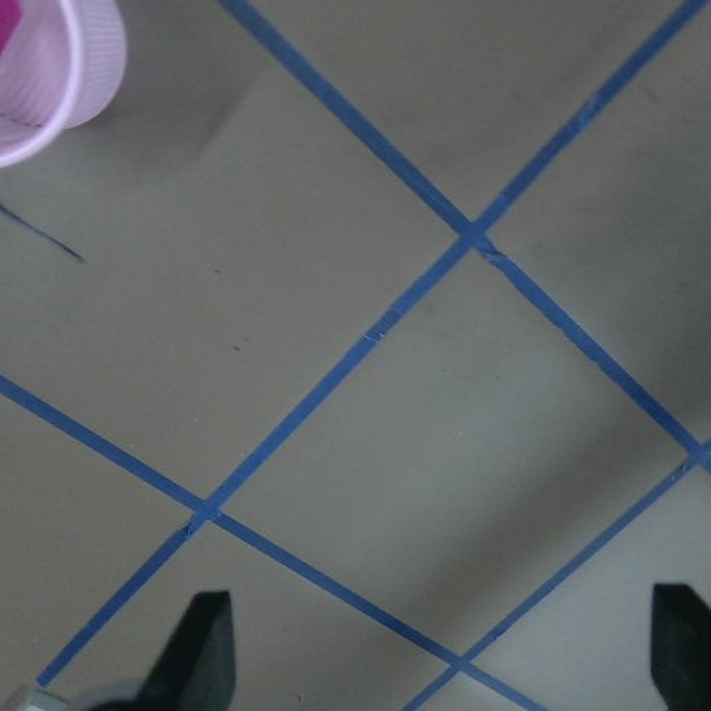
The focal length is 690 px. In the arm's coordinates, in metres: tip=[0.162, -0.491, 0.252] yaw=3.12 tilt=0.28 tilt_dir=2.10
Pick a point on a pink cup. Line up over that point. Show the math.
Pink cup: pixel (33, 77)
Where the gripper would land: (339, 305)
Error right in the picture ≈ -0.142 m
Error up in the picture ≈ 0.125 m
Picture right, in the arm's axes = (cos(yaw), sin(yaw)) = (cos(3.12), sin(3.12)) = (-1.000, 0.022)
Picture up, in the arm's axes = (-sin(yaw), cos(yaw)) = (-0.022, -1.000)
Move = error right * picture right + error up * picture up = -0.142 * (-1.000, 0.022) + 0.125 * (-0.022, -1.000) = (0.139, -0.128) m
Target = tip + move = (0.162, -0.491) + (0.139, -0.128) = (0.301, -0.619) m
Length of the move = sqrt(0.139^2 + (-0.128)^2) = 0.189 m
Already lined up (within 0.02 m)? 0.189 >= 0.02, so no
